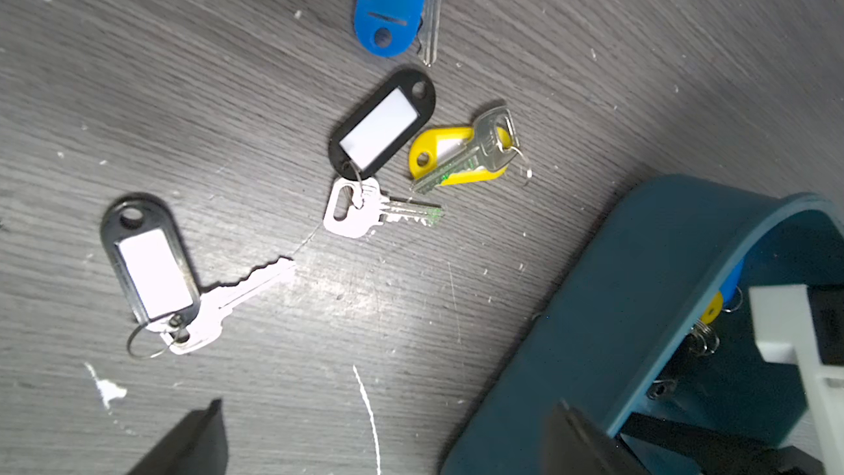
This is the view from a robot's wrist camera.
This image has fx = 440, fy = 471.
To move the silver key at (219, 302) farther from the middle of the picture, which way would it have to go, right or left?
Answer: left
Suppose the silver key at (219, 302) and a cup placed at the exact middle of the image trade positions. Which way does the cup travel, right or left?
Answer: left
